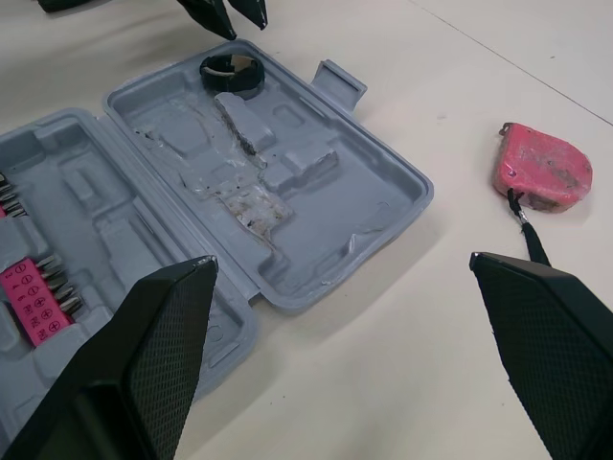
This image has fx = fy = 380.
Checking: how far is the point at (x=497, y=80) from my camera right now (inches)? Roughly is fine.
=> 12 inches
Is the point at (x=447, y=429) or the point at (x=116, y=82) the nearer one?
=> the point at (x=447, y=429)
farther from camera: the point at (x=374, y=218) or the point at (x=323, y=415)?
=> the point at (x=374, y=218)
The point at (x=295, y=305): more than 5.2 inches from the lens or not? (yes/no)
=> yes
How far is the point at (x=213, y=351) from me, looking through this camera (inches)? Roughly is fine.
=> 7 inches
